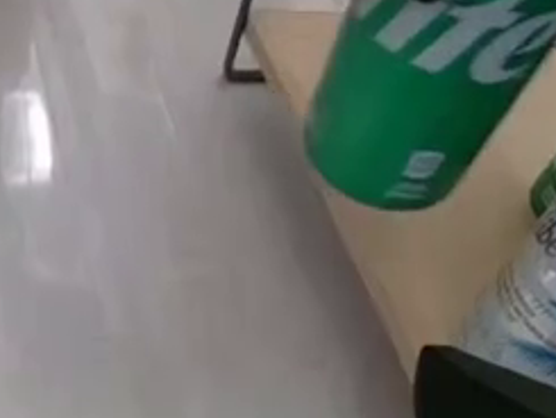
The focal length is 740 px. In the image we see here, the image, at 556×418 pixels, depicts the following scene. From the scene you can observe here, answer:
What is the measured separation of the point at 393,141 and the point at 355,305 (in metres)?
0.125

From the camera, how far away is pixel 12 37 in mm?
460

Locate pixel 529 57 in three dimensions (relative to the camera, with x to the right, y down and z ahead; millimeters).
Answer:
(74, -45, 250)

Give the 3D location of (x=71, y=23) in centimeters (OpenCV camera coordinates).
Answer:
(-13.9, -12.6, 48.8)

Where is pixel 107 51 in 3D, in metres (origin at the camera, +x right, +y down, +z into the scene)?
(-0.111, -0.103, 0.475)

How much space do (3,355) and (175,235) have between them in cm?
11.4

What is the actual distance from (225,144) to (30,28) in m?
0.157

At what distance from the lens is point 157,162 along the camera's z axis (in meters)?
0.412

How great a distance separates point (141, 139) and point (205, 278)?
0.342 ft

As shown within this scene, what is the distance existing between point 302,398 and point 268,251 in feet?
0.285

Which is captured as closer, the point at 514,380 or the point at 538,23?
the point at 514,380

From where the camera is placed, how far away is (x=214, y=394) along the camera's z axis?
0.315 meters

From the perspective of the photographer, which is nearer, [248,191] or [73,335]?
[73,335]

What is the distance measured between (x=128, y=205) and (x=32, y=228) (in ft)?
0.175

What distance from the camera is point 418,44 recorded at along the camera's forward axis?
249 mm

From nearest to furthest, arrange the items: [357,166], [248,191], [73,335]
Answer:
1. [357,166]
2. [73,335]
3. [248,191]

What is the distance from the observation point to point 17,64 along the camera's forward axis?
1.443ft

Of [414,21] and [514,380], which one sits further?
[414,21]

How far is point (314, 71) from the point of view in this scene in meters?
0.429

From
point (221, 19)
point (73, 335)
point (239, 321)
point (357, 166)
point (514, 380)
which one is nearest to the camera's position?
point (514, 380)

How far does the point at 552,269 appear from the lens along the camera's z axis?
262 mm

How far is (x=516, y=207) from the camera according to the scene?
38.8 cm

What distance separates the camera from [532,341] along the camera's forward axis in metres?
0.272
